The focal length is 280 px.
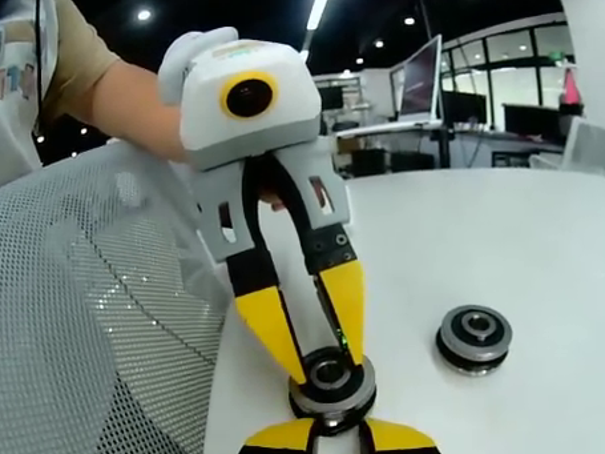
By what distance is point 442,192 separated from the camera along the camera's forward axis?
16.51 inches

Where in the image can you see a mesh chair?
(59, 382)

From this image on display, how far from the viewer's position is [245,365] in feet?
0.514

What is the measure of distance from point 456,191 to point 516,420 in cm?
40.8

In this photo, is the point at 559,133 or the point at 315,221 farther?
the point at 559,133

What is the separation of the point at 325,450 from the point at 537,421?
106 millimetres

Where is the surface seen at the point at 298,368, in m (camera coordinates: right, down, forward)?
(-0.003, 0.062, 0.114)

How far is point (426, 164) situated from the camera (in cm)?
204.6

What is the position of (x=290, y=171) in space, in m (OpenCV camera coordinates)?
(-0.007, -0.029, 0.144)

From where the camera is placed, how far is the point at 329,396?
10.7 cm

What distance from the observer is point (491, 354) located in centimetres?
10.5

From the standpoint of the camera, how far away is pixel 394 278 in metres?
0.215

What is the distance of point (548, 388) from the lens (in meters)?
0.086

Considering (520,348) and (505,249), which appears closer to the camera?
(520,348)

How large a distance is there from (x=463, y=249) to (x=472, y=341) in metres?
0.145

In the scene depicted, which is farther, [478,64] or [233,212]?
[478,64]

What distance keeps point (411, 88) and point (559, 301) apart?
785mm

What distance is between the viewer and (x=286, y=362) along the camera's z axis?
11.4 centimetres
